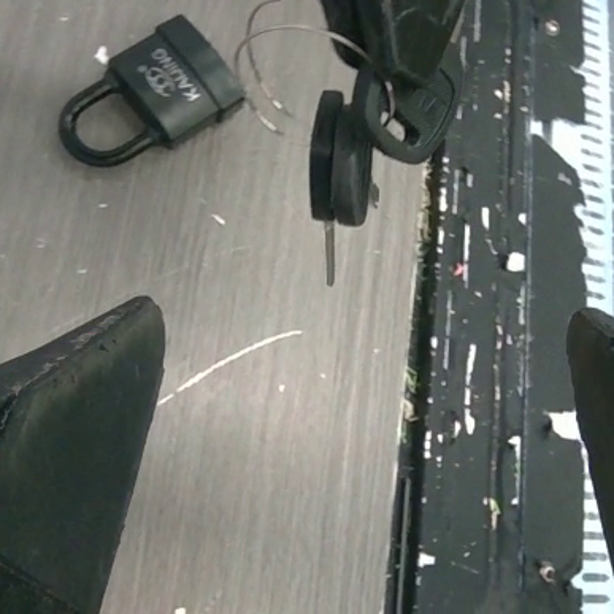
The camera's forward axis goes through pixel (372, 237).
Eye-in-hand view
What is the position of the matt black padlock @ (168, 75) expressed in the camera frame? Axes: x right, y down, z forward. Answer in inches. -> [-4.0, -3.2, 13.5]
